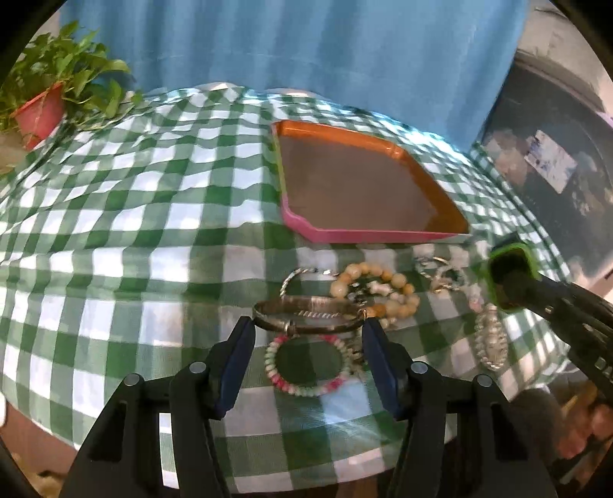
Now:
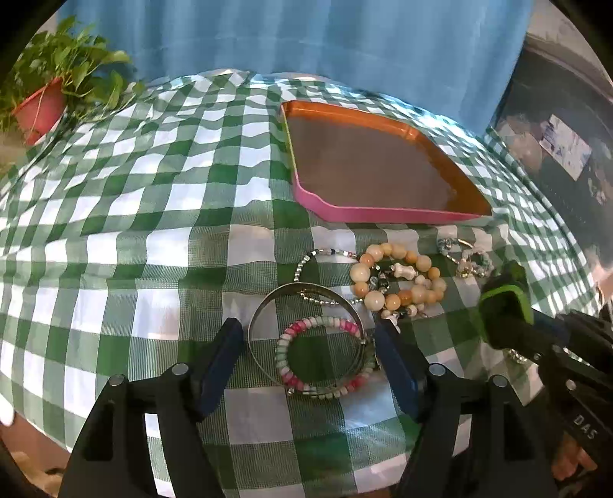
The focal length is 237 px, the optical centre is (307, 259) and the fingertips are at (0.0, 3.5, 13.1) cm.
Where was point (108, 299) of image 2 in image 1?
[115, 310]
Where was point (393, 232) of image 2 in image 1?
[372, 252]
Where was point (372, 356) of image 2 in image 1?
[348, 362]
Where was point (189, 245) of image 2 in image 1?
[189, 263]
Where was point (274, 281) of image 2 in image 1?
[264, 297]
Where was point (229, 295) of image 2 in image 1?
[225, 308]
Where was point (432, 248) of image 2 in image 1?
[408, 266]
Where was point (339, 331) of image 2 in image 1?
[320, 341]
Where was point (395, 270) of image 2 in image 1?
[371, 287]
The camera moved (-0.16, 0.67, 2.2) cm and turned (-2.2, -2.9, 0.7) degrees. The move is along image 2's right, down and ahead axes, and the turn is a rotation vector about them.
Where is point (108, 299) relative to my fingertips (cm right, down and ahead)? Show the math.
Match in image 1: (115, 310)
Lens distortion: too large to triangulate
Estimated depth ~ 11.2 cm
Right of the camera ~ -13.0 cm
Down from the camera ~ 2.7 cm
Offset = (right, down, depth) - fingertips = (-13.0, 2.7, 11.2) - (0.0, 3.5, 13.1) = (-13.0, -0.8, -1.9) cm
Between the fingers? no
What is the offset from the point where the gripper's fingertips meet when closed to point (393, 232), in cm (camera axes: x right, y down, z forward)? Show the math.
Match in image 1: (372, 252)
Lens distortion: too large to triangulate
Estimated depth ~ 18.1 cm
Right of the camera ~ 6.9 cm
Down from the camera ~ -2.1 cm
Offset = (right, down, depth) - fingertips = (6.9, -2.1, 18.1) - (0.0, 3.5, 13.1) = (6.9, -5.6, 5.0) cm
Between the fingers? no
